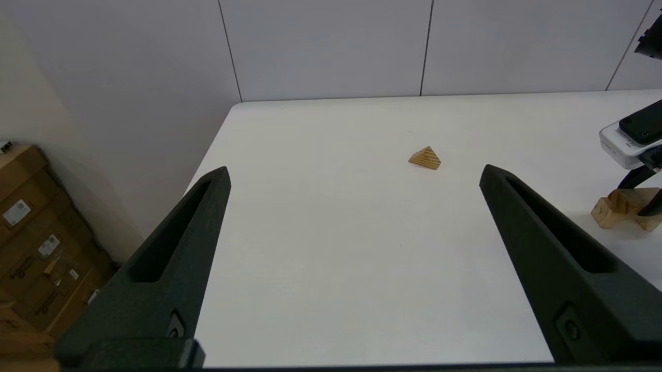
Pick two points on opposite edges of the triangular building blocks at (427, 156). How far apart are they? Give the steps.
Physical size ~ 4.3 cm
Edges: (415, 153), (440, 161)
Apparent size = sqrt((440 - 415)**2 + (161 - 153)**2) = 26 px
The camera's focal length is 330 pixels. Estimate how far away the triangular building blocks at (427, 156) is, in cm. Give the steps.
Distance = focal length * physical size / apparent size = 330 * 4.3 / 26 = 54.6 cm
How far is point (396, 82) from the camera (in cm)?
70.7
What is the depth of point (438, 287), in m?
0.367
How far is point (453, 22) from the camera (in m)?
0.628
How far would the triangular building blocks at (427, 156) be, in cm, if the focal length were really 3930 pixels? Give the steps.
Distance = focal length * physical size / apparent size = 3930 * 4.3 / 26 = 650.0 cm
